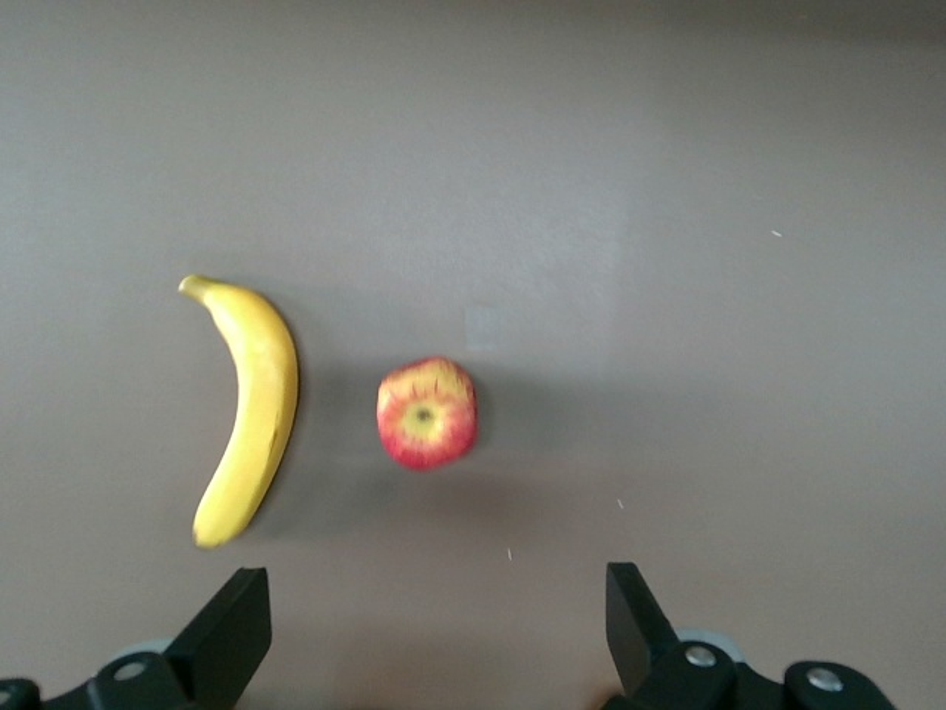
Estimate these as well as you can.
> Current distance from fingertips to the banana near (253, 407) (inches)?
10.2 inches
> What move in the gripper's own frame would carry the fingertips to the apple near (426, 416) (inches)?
0.9 inches left, 0.4 inches up and 7.7 inches forward
